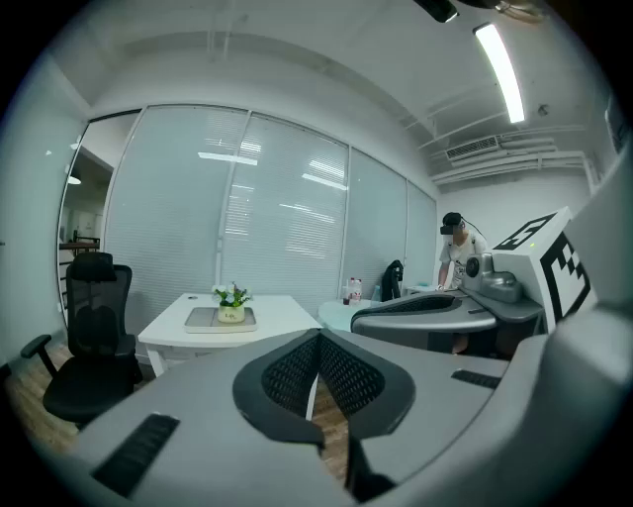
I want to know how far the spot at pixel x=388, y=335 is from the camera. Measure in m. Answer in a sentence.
It's about 0.10 m away.

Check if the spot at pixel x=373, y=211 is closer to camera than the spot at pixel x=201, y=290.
no

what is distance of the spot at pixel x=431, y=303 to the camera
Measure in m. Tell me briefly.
Close to 0.12 m.

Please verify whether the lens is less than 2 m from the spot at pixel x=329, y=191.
yes

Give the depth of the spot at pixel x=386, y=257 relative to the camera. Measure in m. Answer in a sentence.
The spot at pixel x=386, y=257 sits about 1.80 m away.

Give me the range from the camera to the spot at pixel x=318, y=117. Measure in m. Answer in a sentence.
I'd say 1.33 m.

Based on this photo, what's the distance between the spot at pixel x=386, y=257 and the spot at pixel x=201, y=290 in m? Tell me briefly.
Best guess: 1.98 m.

